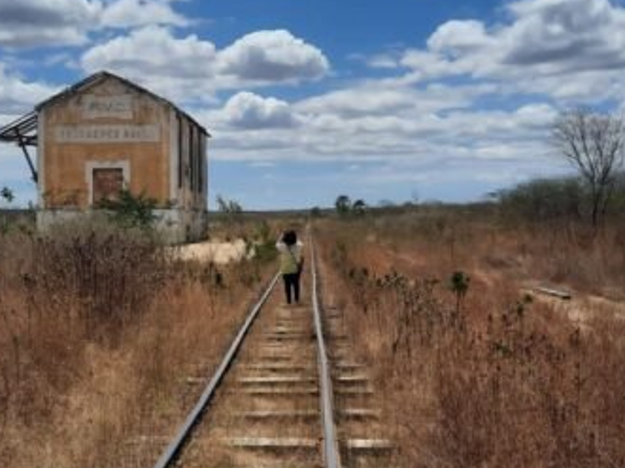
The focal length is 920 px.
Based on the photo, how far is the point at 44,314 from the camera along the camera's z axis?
34.5ft

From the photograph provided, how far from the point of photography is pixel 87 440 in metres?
7.13

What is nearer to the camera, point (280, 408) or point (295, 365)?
point (280, 408)

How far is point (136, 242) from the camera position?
56.4 ft

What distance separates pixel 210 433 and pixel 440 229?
3312cm

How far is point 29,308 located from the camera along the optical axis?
10806mm

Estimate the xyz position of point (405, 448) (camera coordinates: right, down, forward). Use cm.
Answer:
(70, 163, 707)

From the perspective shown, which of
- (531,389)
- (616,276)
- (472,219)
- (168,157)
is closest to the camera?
(531,389)

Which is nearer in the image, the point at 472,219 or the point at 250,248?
the point at 250,248

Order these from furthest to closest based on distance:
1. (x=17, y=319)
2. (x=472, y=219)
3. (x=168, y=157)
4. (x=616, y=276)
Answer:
(x=472, y=219), (x=168, y=157), (x=616, y=276), (x=17, y=319)

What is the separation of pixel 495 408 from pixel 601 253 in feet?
52.7

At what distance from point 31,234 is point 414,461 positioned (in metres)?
13.8

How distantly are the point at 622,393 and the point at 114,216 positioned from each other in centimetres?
2226

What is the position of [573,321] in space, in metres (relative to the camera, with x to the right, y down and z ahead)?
(3.78, 1.28, 13.68)

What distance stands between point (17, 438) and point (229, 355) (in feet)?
12.8

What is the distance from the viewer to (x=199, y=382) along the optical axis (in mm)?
9890

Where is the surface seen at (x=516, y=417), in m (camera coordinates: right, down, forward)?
(1.53, 1.38, 7.04)

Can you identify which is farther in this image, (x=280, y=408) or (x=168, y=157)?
(x=168, y=157)

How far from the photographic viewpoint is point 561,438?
21.6 feet

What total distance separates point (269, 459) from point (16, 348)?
10.9 ft

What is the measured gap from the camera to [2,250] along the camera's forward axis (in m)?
18.0

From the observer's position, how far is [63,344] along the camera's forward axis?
9796 mm

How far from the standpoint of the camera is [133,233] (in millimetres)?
18921
